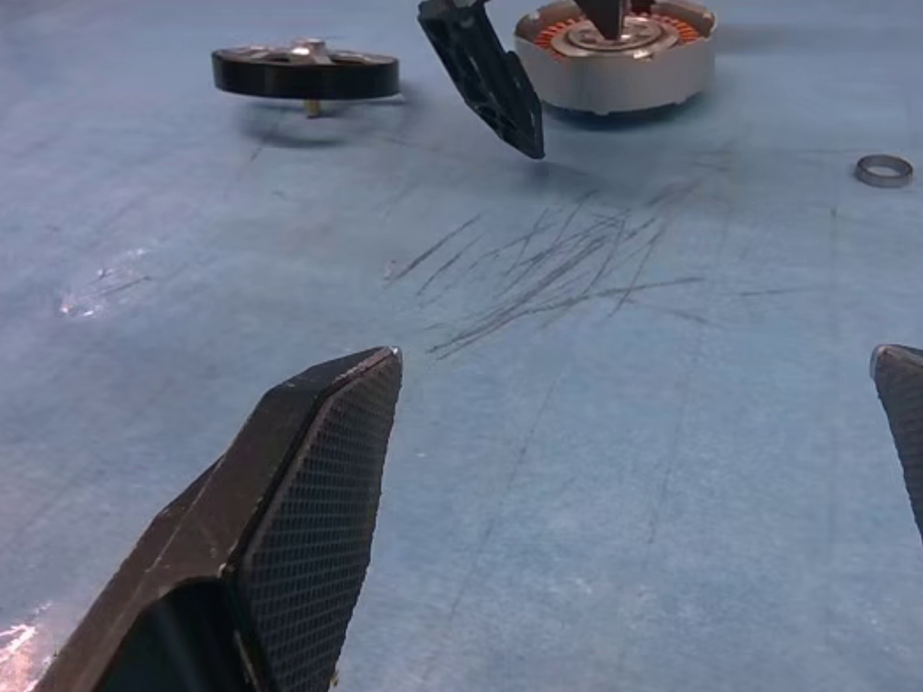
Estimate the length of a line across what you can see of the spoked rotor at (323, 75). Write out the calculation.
True size ~ 8.4 cm
Edges: (217, 87), (398, 68)
Size in pixels = sqrt((398 - 217)**2 + (87 - 68)**2) = 182 px
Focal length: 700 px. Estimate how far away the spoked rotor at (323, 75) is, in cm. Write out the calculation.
Distance from the camera = focal length * true size / size in pixels = 700 * 8.4 / 182 = 32.3 cm
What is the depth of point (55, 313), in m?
0.241
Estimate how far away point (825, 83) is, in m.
0.360
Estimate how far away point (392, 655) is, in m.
0.147
